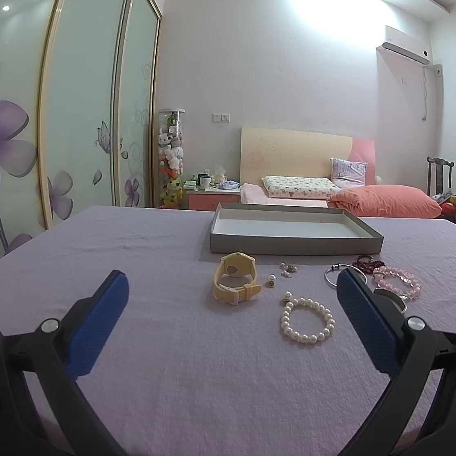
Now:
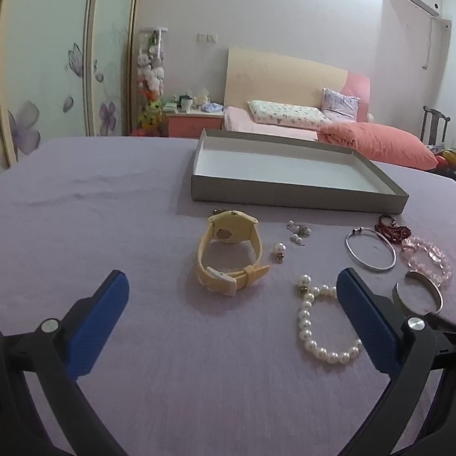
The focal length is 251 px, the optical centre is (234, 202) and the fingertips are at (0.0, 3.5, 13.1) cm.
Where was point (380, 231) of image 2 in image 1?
[356, 266]
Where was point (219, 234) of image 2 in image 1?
[229, 270]
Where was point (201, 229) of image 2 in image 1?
[216, 266]
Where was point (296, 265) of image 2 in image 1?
[283, 289]
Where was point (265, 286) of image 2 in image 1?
[259, 300]
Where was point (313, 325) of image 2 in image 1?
[292, 321]
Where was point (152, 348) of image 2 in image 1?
[181, 330]
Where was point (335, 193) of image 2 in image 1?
[322, 241]
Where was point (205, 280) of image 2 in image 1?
[218, 294]
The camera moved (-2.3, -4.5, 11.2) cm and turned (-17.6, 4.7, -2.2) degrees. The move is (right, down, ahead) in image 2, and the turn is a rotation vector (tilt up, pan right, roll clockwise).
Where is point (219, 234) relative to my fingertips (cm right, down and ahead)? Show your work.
Same point in image 1: (229, 270)
Lens distortion: small
Without the rotation = (229, 270) rotated by (17.6, -4.7, 2.2) degrees = (208, 191)
Parallax in y = 191 - 234 = -43 px
Pixels from centre = 191 - 202 = -11 px
Depth = (focal length * move down - pixels from centre * move ahead) / parallax = (251 * (-4.5) - (-11) * 11.2) / (-43) = (-1129.5 - (-123.2)) / (-43) = -1006.3 / (-43) = 23.4 cm
Right of the camera = (x - centre x) * depth / focal length = (219 - 234) * 23.4 / 251 = -1.4 cm
Down from the camera = (y - centre y) * depth / focal length = (234 - 202) * 23.4 / 251 = 3.0 cm
From the fingertips = (right, down, depth) - fingertips = (-1.4, 3.0, 23.4) - (0.0, 3.5, 13.1) = (-1.4, -0.5, 10.3) cm
Is that point where the fingertips would close? no
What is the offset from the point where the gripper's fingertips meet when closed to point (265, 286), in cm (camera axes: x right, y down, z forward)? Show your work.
Same point in image 1: (259, 300)
Lens distortion: small
Without the rotation = (259, 300) rotated by (17.6, -4.7, 2.2) degrees = (235, 219)
Parallax in y = 219 - 286 = -67 px
Pixels from centre = 219 - 202 = 17 px
Depth = (focal length * move down - pixels from centre * move ahead) / parallax = (251 * (-4.5) - 17 * 11.2) / (-67) = (-1129.5 - 190.4) / (-67) = -1319.9 / (-67) = 19.7 cm
Right of the camera: about 2.5 cm
Down from the camera: about 6.9 cm
From the fingertips = (right, down, depth) - fingertips = (2.5, 6.9, 19.7) - (0.0, 3.5, 13.1) = (2.5, 3.4, 6.6) cm
Is that point where the fingertips would close? no
